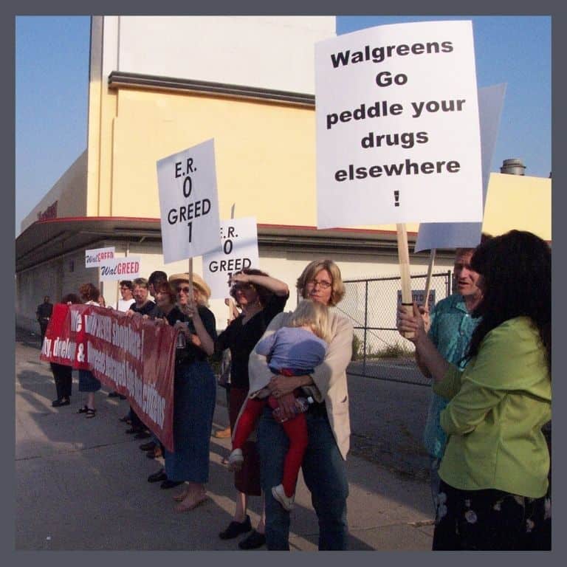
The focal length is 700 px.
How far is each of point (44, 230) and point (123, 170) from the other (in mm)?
3222

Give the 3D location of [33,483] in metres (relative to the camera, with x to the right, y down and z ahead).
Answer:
(-2.34, 1.87, 6.50)

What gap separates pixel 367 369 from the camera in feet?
51.8

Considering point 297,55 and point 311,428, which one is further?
point 297,55

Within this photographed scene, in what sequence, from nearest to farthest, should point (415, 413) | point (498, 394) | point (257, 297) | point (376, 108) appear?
point (498, 394)
point (376, 108)
point (257, 297)
point (415, 413)

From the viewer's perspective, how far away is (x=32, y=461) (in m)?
7.41

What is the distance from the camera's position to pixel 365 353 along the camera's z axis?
45.3ft

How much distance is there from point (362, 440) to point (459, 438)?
543 cm

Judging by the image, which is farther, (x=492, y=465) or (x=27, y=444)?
(x=27, y=444)

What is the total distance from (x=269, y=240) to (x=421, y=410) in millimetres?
10687

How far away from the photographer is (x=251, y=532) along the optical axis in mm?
5027

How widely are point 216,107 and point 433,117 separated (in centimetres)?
1796

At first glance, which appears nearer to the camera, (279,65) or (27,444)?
(27,444)

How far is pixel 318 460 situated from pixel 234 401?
4.90ft

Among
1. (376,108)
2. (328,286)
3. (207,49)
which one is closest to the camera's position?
(376,108)

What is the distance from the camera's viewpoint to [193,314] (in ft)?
17.7

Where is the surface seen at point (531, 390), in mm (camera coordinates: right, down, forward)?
(931, 404, 2617)

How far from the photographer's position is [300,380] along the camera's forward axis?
387 centimetres

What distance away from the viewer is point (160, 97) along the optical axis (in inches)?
782

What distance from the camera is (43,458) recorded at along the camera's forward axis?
7.51 m

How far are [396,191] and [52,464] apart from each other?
5.44m

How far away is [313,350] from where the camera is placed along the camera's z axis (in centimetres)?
387

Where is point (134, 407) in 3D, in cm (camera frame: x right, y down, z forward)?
(-160, 133, 747)
